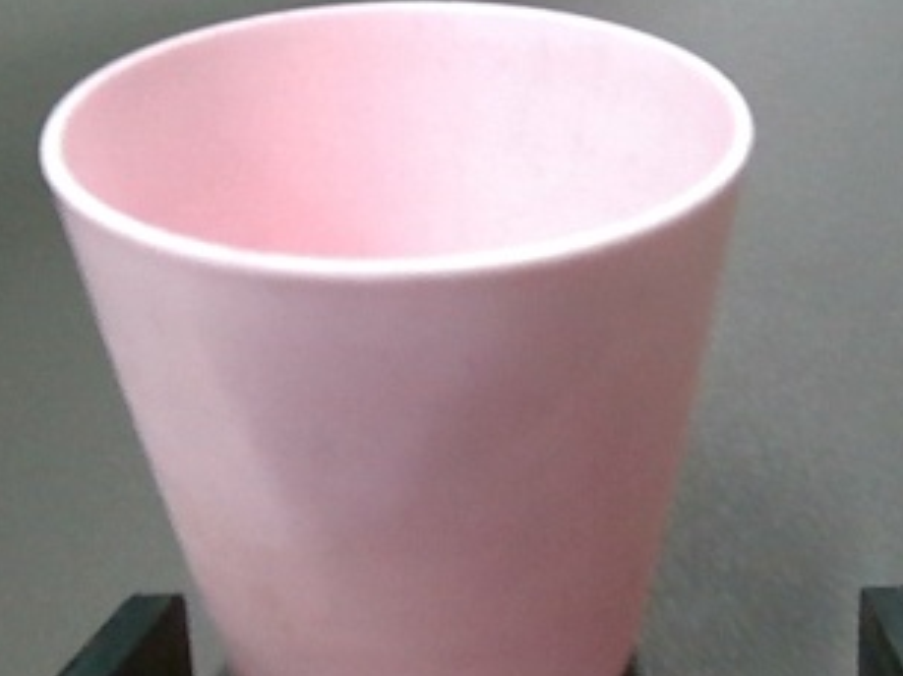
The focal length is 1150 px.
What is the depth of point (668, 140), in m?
0.144
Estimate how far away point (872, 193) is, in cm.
30.3
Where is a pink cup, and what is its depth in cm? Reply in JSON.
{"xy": [426, 405], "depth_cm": 10.4}
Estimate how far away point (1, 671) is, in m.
0.157
